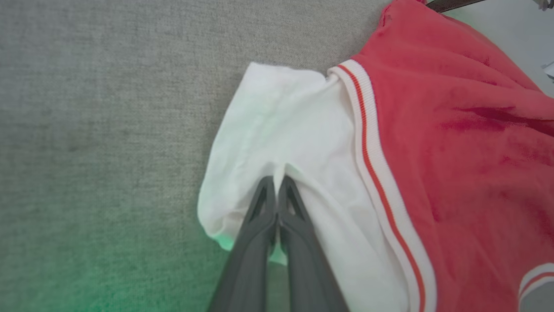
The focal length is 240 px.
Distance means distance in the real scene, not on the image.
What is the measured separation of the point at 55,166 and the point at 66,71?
3.8 centimetres

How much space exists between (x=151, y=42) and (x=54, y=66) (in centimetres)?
3.7

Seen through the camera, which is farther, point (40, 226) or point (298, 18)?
point (298, 18)

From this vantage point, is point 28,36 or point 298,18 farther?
point 298,18

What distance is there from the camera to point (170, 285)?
0.266ft

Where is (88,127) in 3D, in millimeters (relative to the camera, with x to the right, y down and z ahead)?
(-68, -10, 85)

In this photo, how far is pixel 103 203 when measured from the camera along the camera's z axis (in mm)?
81

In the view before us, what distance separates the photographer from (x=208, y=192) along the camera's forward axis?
0.291 feet

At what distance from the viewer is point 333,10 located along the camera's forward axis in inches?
6.01

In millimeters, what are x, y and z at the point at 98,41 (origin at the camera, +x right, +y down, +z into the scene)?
(-74, -48, 97)

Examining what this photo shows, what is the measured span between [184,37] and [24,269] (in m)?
0.102

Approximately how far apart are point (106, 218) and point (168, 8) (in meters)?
0.098

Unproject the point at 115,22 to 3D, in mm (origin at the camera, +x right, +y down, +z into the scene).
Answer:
(-71, -59, 102)

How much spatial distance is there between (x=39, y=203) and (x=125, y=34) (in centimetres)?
7.3

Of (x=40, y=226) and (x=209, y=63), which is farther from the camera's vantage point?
(x=209, y=63)

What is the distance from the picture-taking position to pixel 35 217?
7.4cm

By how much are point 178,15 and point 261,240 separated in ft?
0.360

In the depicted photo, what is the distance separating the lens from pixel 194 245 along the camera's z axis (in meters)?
0.086

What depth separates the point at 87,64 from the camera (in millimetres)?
92

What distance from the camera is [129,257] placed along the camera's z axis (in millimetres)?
79

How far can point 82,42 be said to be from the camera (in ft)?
0.311
